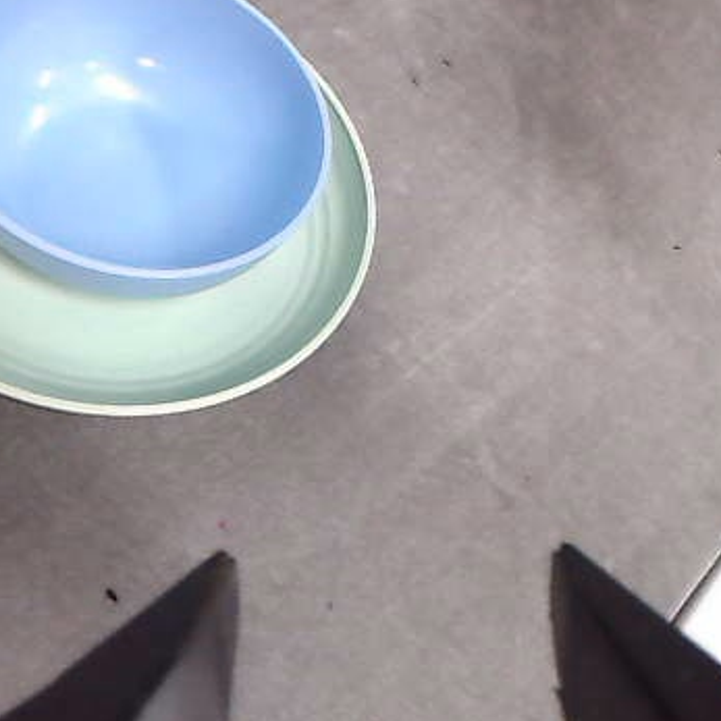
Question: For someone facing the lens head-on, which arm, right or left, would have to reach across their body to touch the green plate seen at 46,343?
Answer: left

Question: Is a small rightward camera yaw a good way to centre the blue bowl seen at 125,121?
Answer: no

